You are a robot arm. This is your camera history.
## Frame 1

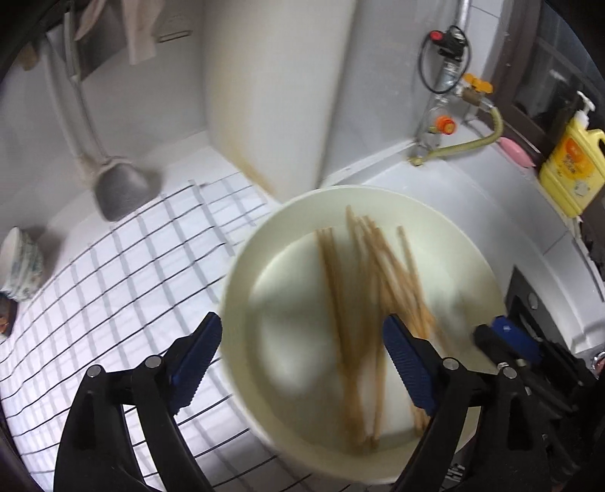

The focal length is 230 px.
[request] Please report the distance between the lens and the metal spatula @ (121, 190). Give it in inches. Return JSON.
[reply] {"estimate_in": 10.2}
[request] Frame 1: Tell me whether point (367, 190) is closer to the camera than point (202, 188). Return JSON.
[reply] {"estimate": true}
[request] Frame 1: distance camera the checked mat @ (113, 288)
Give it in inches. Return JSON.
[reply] {"estimate_in": 9.2}
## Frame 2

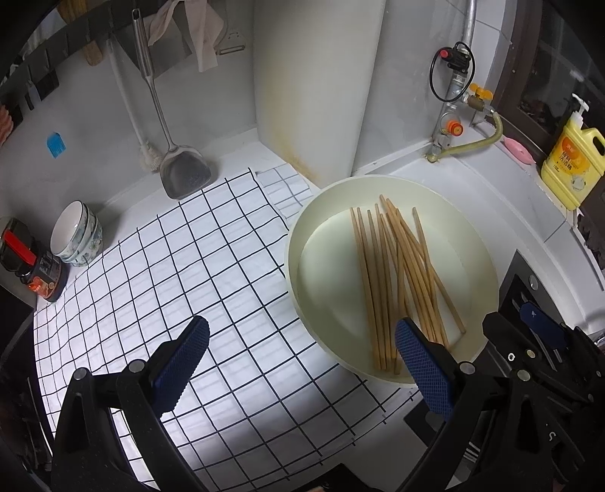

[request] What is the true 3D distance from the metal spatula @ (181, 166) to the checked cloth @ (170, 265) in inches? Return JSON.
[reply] {"estimate_in": 7.0}
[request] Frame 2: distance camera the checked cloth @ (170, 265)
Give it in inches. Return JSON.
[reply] {"estimate_in": 13.1}
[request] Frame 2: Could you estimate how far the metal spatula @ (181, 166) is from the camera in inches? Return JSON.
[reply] {"estimate_in": 14.1}
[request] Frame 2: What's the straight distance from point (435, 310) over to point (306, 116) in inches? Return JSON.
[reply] {"estimate_in": 13.9}
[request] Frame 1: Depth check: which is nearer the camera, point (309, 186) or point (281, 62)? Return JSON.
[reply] {"estimate": "point (281, 62)"}
